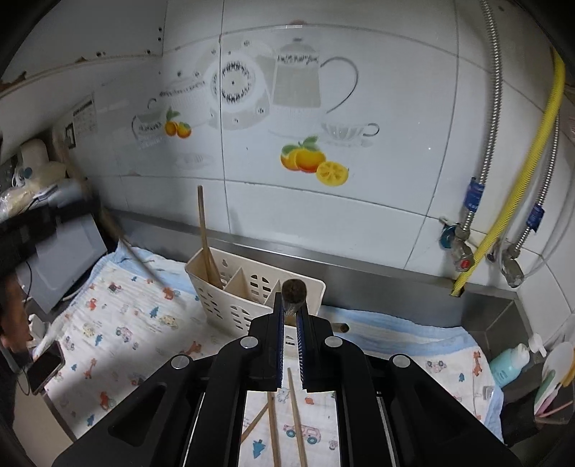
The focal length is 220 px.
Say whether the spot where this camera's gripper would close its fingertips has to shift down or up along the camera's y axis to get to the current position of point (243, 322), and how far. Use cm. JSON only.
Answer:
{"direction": "down", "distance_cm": 7.9}

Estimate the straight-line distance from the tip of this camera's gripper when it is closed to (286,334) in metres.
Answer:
0.142

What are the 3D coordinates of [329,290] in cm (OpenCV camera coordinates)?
(7.8, 8.5, 39.7)

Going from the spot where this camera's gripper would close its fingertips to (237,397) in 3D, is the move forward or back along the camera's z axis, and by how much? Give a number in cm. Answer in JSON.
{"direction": "back", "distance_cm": 7.8}

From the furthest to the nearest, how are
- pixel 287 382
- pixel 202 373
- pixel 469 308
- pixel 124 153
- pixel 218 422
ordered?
1. pixel 124 153
2. pixel 469 308
3. pixel 287 382
4. pixel 202 373
5. pixel 218 422

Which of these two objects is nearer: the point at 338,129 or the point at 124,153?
the point at 338,129

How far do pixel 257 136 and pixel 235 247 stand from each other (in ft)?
0.660

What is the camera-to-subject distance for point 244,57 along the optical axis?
22.4cm

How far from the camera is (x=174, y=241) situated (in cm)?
44.6

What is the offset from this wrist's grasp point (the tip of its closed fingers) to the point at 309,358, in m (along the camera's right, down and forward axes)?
(0.008, 0.006, -0.054)

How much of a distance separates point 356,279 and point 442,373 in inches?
10.30

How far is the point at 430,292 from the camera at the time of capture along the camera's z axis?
1.101 ft

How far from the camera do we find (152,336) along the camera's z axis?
34.0cm

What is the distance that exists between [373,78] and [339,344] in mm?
290

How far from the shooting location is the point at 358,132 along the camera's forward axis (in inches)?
9.95

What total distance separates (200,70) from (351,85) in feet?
0.751

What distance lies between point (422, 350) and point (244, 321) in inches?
13.25

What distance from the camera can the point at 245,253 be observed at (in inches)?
15.78

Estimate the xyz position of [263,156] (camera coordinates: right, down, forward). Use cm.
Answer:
(-3.4, -13.2, 31.2)

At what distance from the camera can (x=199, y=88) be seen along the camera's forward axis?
264 millimetres

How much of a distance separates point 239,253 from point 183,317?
0.566ft

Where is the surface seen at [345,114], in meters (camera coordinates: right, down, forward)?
(0.075, -0.168, 0.245)

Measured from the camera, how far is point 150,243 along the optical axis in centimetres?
48.6

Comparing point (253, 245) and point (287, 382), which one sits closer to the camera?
point (287, 382)

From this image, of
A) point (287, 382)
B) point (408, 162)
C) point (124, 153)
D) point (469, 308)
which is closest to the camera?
point (408, 162)

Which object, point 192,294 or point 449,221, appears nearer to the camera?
point 449,221

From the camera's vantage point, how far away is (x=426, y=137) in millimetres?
224
